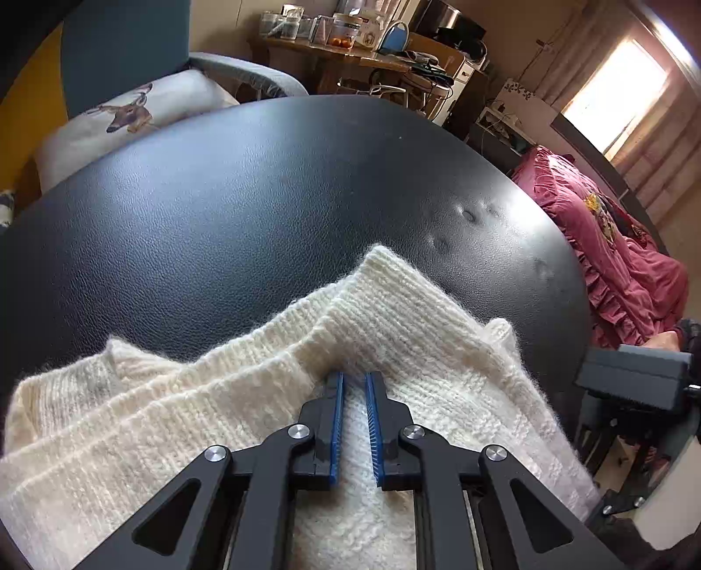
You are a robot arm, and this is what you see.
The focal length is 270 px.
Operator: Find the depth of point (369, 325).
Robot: The camera is 12.6 centimetres from point (369, 325).
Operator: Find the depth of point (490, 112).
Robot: The camera is 165.1 centimetres from point (490, 112).
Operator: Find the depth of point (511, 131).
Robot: The camera is 166.4 centimetres from point (511, 131).
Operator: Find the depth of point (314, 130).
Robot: The camera is 25.7 centimetres from point (314, 130).
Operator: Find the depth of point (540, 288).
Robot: The camera is 24.6 centimetres from point (540, 288).
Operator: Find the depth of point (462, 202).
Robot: The camera is 27.1 centimetres from point (462, 202).
